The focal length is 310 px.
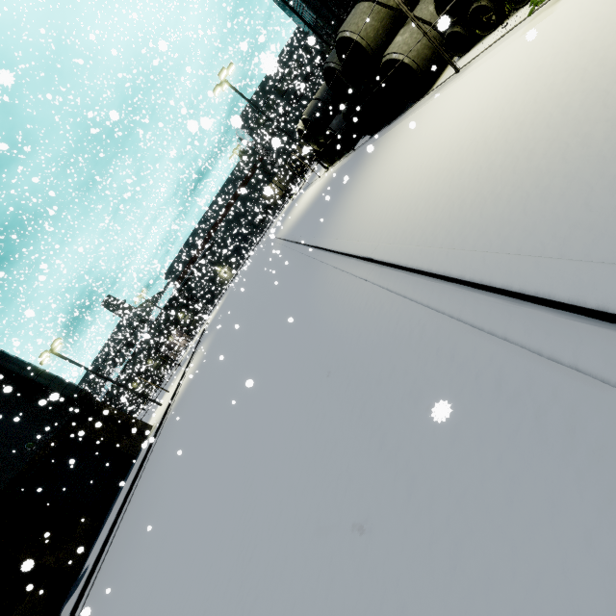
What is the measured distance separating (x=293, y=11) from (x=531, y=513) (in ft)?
105

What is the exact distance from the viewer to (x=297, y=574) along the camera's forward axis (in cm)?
339

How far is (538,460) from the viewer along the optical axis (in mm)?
2137

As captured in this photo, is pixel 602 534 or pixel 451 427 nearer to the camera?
pixel 602 534

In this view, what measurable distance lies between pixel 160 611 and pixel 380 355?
629cm

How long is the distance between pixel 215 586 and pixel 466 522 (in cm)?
431

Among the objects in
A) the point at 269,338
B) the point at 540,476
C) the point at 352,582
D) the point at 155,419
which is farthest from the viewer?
the point at 155,419

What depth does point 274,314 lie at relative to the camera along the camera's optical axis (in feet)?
38.6

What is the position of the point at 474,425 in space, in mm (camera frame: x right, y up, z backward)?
(1451, -1024, -2676)

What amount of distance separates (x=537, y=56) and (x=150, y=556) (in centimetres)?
1334

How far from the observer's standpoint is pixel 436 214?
4.86m

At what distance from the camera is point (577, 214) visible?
8.81 ft

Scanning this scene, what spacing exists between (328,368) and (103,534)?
16.1 m

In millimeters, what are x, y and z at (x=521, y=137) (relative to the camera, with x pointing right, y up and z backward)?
(2842, 2277, -4105)

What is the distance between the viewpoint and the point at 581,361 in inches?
86.4

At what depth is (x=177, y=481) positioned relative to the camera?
9773 mm

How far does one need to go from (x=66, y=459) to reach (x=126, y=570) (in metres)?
13.3

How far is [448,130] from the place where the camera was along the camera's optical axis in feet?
21.7

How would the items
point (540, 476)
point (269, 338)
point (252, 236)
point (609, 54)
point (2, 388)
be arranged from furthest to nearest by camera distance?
point (252, 236) > point (2, 388) > point (269, 338) > point (609, 54) > point (540, 476)

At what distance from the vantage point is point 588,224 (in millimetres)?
2551

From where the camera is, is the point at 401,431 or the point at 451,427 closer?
the point at 451,427

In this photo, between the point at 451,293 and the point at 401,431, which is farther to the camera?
the point at 451,293

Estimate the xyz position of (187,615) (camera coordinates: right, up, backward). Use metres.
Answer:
(-1.88, -4.80, -4.80)
